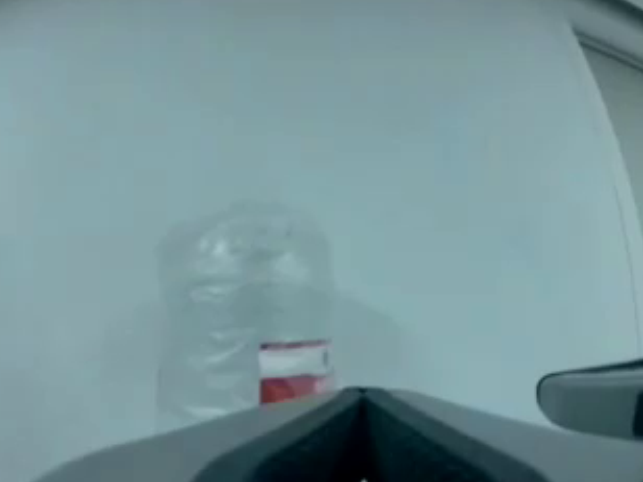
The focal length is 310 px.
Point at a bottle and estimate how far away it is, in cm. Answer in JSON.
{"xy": [247, 309], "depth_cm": 36.5}
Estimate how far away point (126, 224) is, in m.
0.644
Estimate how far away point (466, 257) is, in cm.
73.9
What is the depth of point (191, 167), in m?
0.705
